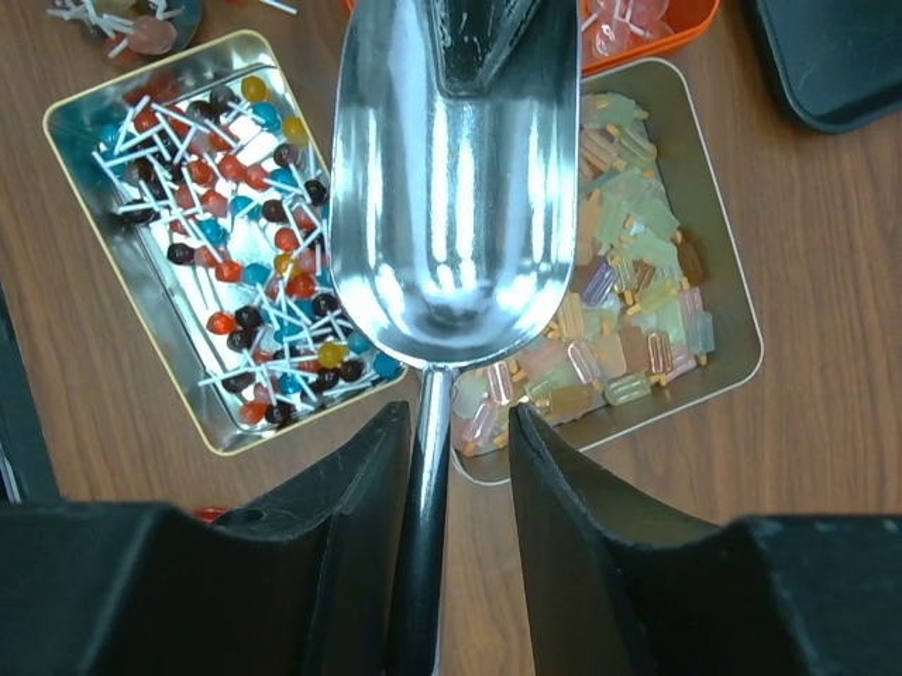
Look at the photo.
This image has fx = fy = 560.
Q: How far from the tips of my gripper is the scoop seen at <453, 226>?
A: Around 4.9 cm to the scoop seen at <453, 226>.
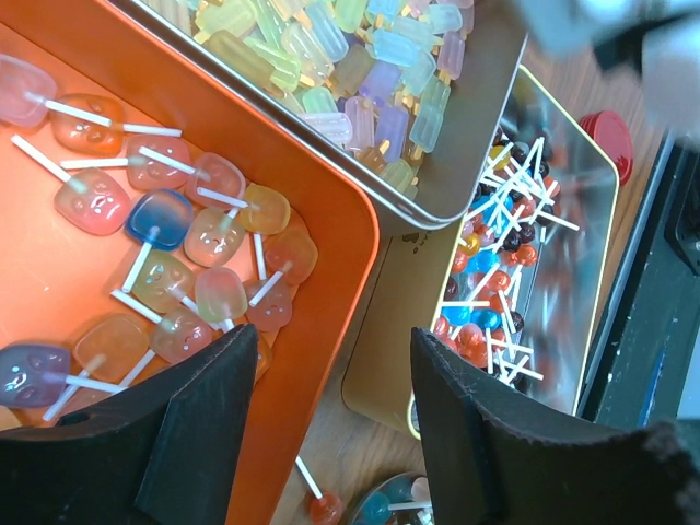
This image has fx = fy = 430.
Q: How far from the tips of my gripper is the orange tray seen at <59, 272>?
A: Around 9.9 cm to the orange tray seen at <59, 272>.
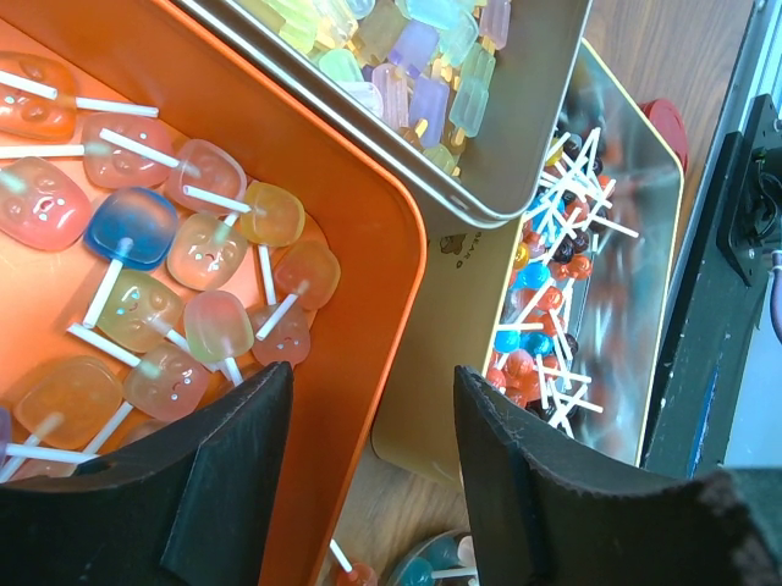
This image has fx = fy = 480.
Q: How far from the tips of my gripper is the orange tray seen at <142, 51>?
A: Around 10.5 cm to the orange tray seen at <142, 51>.
